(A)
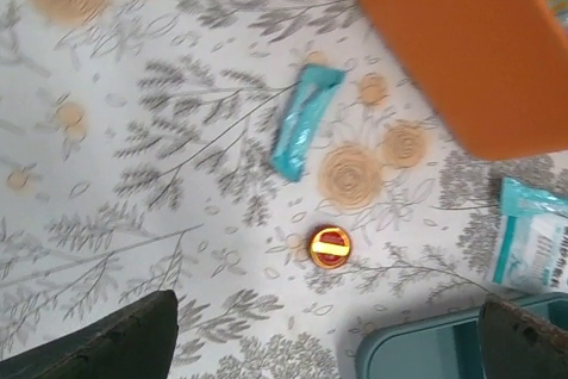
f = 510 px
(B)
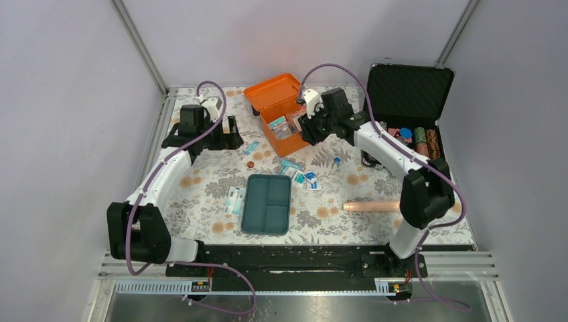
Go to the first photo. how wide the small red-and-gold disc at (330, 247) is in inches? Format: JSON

{"result_in": 1.0}

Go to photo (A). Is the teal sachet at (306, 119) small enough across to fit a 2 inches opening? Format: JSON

{"result": true}

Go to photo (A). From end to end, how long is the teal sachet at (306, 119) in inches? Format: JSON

{"result_in": 2.7}

